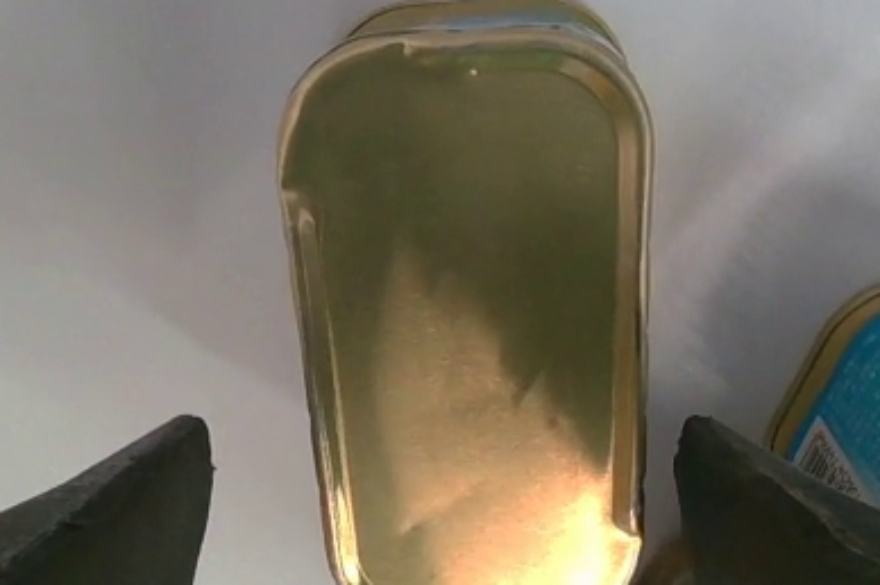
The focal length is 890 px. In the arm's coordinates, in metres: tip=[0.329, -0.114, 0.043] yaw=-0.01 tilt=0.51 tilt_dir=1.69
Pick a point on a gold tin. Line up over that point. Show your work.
Gold tin: at (470, 141)
Spot straight below the gripper: (442, 432)
Error right in the picture ≈ 0.004 m
Error up in the picture ≈ 0.051 m
Picture right, in the arm's axes = (cos(yaw), sin(yaw)) = (cos(-0.01), sin(-0.01)) = (1.000, -0.010)
Picture up, in the arm's axes = (-sin(yaw), cos(yaw)) = (0.010, 1.000)
Move = error right · picture right + error up · picture up = 0.004 · (1.000, -0.010) + 0.051 · (0.010, 1.000) = (0.005, 0.051) m
Goal = tip + move = (0.329, -0.114) + (0.005, 0.051) = (0.334, -0.063) m
Distance to move = √(0.005² + 0.051²) = 0.051 m
Lined up before moving (within 0.02 m)? 0.051 ≥ 0.02, so no
